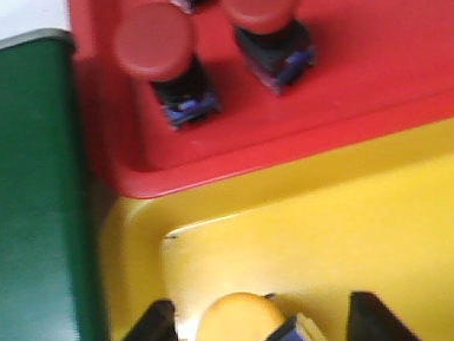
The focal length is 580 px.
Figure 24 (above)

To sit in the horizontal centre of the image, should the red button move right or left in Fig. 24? Right
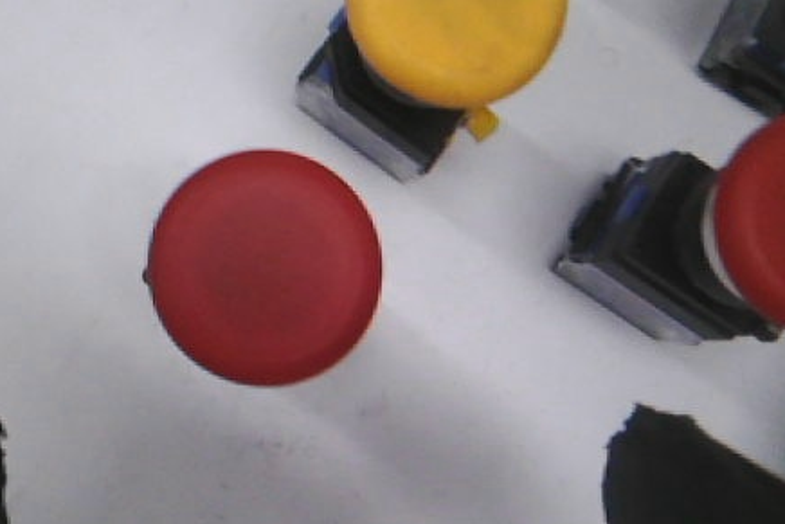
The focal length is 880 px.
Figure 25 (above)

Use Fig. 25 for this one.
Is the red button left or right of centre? Left
